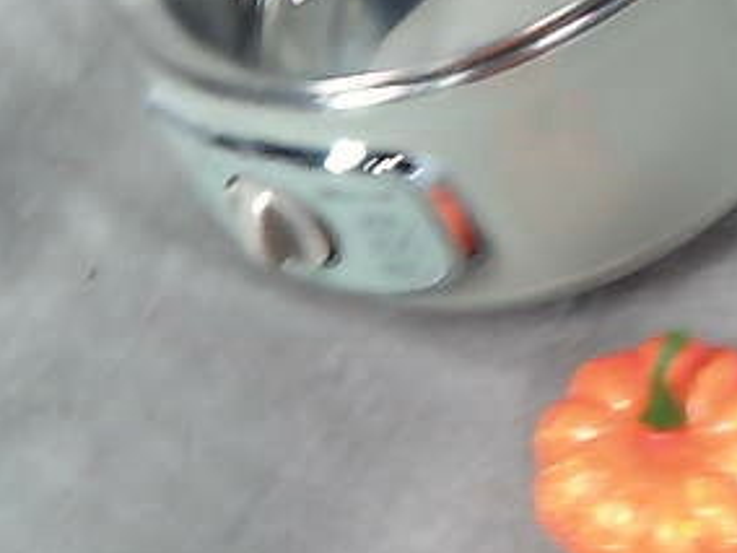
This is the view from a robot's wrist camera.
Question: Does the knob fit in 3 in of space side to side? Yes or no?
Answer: Yes.

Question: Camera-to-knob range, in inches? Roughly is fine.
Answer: 15

